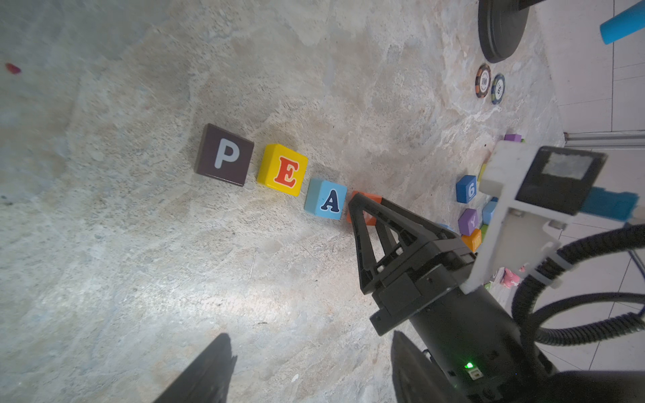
Operator: If I want the fingers aimed exactly at the cube at (326, 193), how do I shift them without going forward (centimetres)?
Robot: 1.0 cm right and 1.6 cm up
Operator: How far away is the block at (281, 175) from the hand's fingertips (centimetres)?
Robot: 10.0 cm
Operator: With 23 cm more along my pointing direction, would I still be short of the cube at (326, 193)?
Robot: nope
